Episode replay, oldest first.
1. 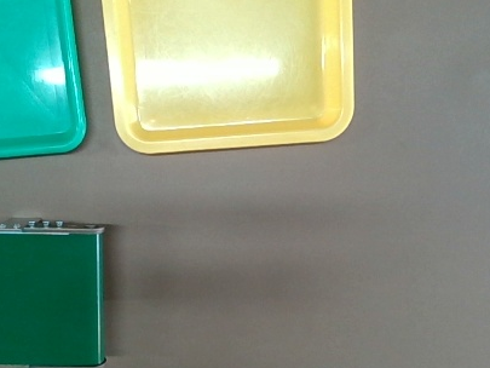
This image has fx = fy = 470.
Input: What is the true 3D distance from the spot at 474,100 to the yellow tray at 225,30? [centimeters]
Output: roughly 30.3 cm
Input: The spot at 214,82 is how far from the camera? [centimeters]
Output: roughly 53.8 cm
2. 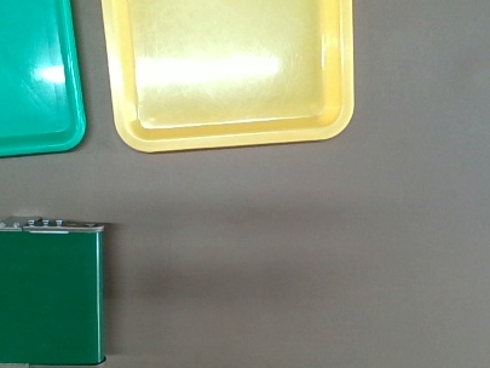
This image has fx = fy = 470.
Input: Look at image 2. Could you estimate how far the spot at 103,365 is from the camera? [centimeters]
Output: roughly 56.6 cm
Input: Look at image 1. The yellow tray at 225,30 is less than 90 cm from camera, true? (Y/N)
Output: Y
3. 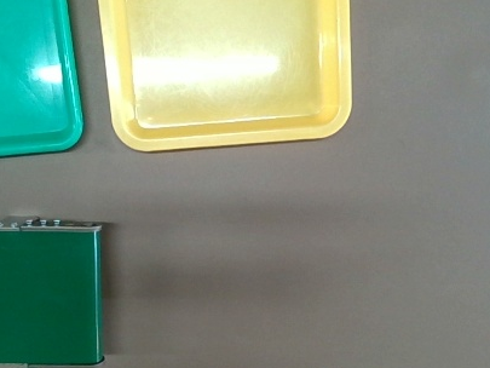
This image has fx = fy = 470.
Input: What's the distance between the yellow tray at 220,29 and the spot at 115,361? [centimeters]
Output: roughly 41.8 cm
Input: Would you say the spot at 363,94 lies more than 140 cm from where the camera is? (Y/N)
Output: N
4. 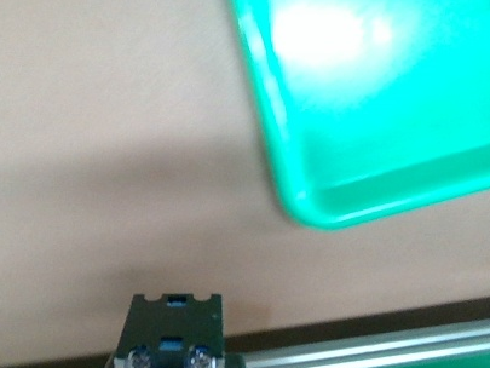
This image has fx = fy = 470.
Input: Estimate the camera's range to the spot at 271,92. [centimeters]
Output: roughly 26.0 cm
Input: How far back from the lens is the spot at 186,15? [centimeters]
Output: roughly 27.3 cm
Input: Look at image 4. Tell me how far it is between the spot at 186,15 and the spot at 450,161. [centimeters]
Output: roughly 17.9 cm
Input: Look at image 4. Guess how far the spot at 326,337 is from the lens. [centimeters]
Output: roughly 31.2 cm
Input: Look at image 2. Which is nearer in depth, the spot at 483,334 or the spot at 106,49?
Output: the spot at 106,49
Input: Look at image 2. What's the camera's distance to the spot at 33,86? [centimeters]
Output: roughly 51.6 cm
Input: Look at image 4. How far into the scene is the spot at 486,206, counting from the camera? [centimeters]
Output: roughly 30.3 cm
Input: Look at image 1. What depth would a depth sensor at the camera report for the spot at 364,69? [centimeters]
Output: roughly 55.6 cm
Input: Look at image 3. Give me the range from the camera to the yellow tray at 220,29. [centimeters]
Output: roughly 53.0 cm
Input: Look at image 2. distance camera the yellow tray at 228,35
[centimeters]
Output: roughly 53.2 cm
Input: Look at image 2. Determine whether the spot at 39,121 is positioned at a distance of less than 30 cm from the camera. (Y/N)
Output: N
